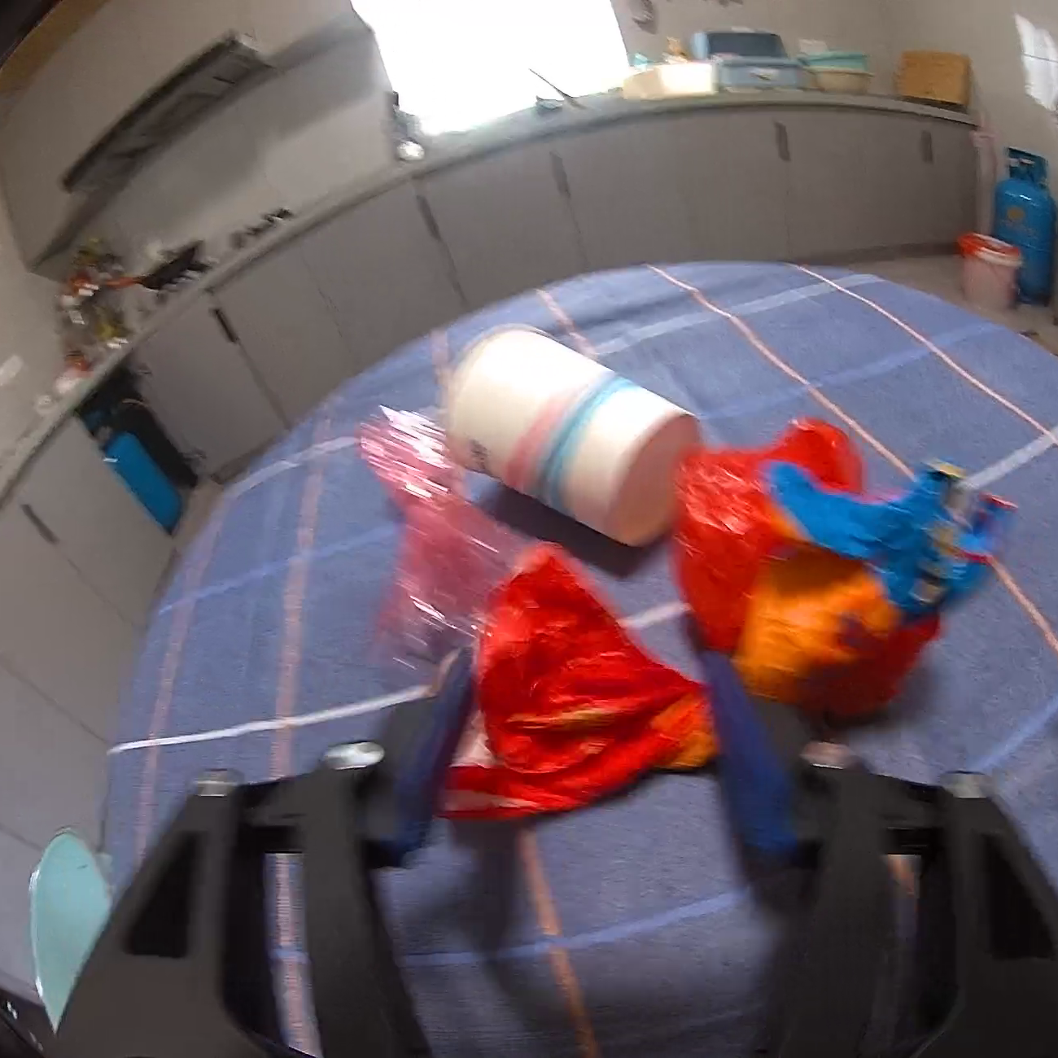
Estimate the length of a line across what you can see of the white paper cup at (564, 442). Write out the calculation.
Real size ~ 5.4 cm
Edge pixels: (537, 498), (602, 365)
Apparent size = sqrt((602 - 537)**2 + (498 - 365)**2) = 148 px
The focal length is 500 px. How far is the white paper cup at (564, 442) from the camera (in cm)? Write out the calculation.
Depth = focal length * real size / apparent size = 500 * 5.4 / 148 = 18.2 cm
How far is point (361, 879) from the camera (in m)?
0.048
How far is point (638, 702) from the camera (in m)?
0.119
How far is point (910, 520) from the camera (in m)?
0.083
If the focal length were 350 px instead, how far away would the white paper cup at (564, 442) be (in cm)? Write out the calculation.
Depth = focal length * real size / apparent size = 350 * 5.4 / 148 = 12.8 cm
